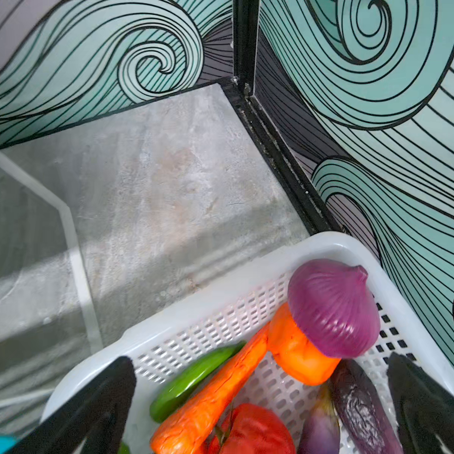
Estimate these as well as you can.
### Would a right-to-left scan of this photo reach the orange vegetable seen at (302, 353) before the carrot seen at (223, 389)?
yes

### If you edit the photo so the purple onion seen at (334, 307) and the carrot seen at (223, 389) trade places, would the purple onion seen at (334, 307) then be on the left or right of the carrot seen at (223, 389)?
left

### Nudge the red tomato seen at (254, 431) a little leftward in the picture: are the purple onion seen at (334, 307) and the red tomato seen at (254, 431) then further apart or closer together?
further apart

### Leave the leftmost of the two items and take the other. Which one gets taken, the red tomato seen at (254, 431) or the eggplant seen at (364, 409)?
the eggplant

